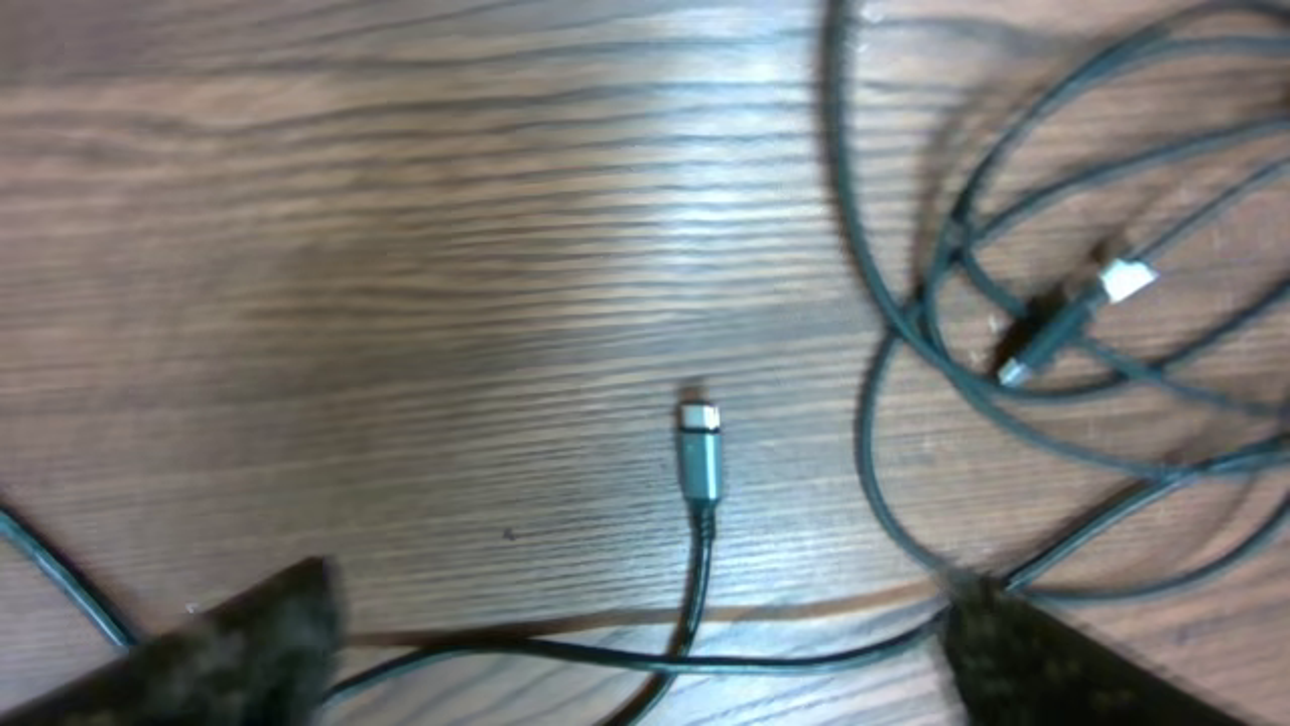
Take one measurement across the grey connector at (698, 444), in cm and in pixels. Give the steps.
Physical size ≈ 2.8 cm
Edges: (697, 401), (701, 502)
Apparent size = √((701 − 697)² + (502 − 401)²) = 101 px
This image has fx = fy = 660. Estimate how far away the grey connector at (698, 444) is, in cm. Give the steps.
Depth = focal length × physical size ÷ apparent size = 660 × 2.8 ÷ 101 = 18.3 cm
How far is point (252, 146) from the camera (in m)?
0.153
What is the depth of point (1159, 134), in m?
0.169
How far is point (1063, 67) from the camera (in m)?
0.162
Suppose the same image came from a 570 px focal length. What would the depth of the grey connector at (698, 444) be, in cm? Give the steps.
Depth = focal length × physical size ÷ apparent size = 570 × 2.8 ÷ 101 = 15.8 cm
